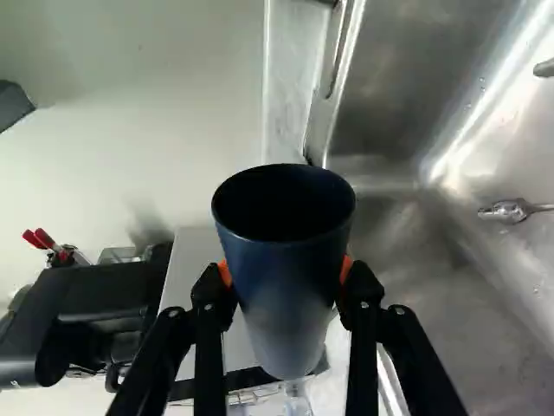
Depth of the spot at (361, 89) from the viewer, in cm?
28.6 cm
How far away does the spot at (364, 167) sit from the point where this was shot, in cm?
36.6 cm
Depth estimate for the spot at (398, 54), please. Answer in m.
0.257 m
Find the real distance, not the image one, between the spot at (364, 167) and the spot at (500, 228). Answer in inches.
8.1 in
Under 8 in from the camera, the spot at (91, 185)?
No
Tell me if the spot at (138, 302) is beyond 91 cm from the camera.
No
